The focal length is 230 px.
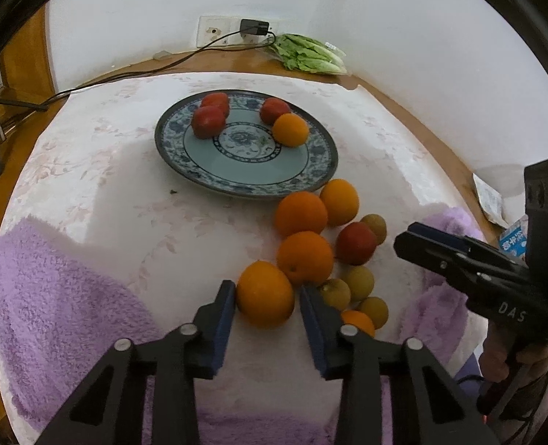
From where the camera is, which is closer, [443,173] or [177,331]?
[177,331]

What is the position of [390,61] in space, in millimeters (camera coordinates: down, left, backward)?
(-484, -352, -471)

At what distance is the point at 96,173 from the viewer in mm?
148

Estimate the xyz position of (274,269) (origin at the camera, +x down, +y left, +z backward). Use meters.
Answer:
(0.025, -0.001, -0.117)

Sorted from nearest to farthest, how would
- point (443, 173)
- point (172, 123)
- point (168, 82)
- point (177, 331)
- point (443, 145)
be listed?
point (177, 331) → point (172, 123) → point (168, 82) → point (443, 173) → point (443, 145)

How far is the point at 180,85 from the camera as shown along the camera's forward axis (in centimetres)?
26.8

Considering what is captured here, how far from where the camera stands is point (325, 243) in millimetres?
130

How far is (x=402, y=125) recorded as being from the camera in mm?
361

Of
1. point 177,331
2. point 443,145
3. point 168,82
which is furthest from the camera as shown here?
point 443,145

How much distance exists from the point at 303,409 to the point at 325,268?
0.297 ft

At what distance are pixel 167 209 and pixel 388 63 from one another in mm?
712

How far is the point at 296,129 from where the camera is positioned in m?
0.198

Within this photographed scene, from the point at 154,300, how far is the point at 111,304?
2.8 centimetres

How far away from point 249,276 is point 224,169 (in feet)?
0.332

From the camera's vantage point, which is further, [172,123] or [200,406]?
[172,123]

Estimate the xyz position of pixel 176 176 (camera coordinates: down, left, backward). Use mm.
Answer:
(-38, 79, -167)

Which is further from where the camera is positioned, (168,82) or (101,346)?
(168,82)

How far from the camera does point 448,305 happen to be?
0.135 m

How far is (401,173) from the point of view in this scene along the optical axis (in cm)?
26.7

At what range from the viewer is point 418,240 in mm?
125

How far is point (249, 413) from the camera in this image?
91 mm

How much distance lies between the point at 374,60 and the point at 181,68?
0.556 m

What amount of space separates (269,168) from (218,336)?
0.488 ft
